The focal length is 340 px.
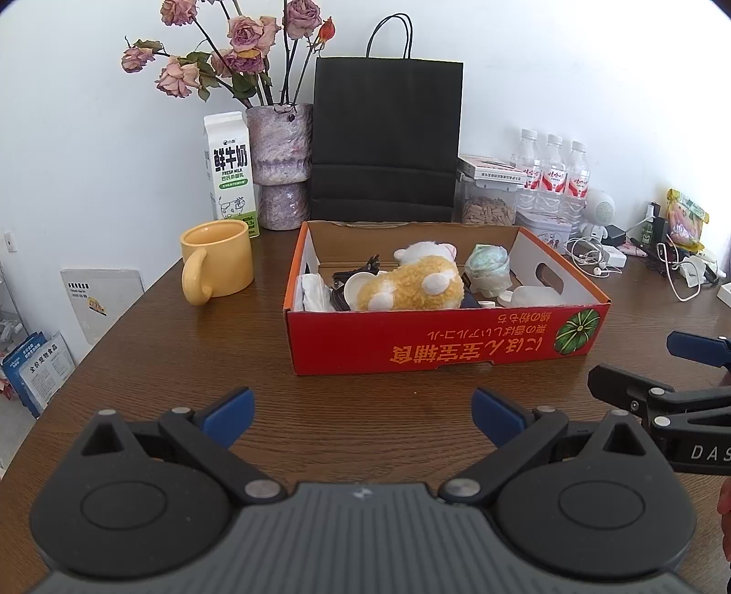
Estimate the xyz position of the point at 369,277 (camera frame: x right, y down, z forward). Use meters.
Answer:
(0.006, -0.029, 0.344)

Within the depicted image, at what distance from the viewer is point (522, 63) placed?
1.682 feet

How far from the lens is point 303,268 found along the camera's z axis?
0.371 m

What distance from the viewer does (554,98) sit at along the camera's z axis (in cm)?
54.1

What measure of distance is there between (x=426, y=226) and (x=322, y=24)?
36.3 cm

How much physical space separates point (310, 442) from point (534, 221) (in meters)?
0.545

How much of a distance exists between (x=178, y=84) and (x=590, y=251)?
80.7 centimetres

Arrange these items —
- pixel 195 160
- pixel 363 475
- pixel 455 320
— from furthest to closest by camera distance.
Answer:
pixel 195 160 → pixel 455 320 → pixel 363 475

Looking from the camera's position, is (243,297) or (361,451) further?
(243,297)

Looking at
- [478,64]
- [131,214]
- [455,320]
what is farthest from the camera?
[131,214]

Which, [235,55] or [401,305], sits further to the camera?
[235,55]

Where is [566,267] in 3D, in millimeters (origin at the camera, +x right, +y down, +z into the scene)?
(256, -47, 375)

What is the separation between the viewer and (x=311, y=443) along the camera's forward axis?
9.66 inches

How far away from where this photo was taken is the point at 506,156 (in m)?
0.625

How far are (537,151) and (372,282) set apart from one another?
539 mm

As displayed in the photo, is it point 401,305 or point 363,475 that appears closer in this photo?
point 363,475

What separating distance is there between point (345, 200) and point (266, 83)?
25.8 cm

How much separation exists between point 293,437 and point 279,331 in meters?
0.144

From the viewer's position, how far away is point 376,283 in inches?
12.04

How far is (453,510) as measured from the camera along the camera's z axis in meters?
0.052

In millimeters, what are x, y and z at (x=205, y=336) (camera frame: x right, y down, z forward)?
(-177, 35, 354)

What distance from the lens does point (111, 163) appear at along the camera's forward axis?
67.2 centimetres

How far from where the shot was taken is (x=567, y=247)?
0.610m
